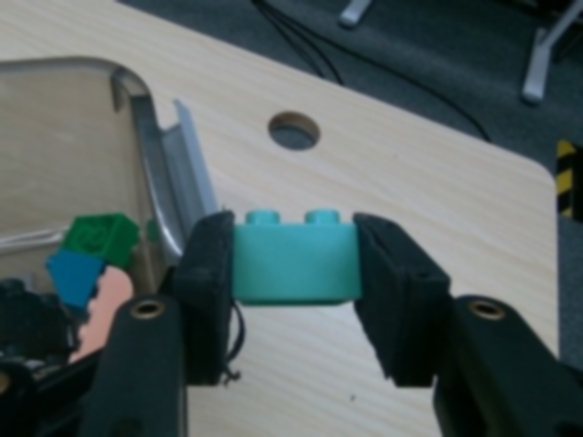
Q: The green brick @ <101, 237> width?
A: 3.0 centimeters
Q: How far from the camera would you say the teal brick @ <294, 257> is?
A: 9.5 centimeters
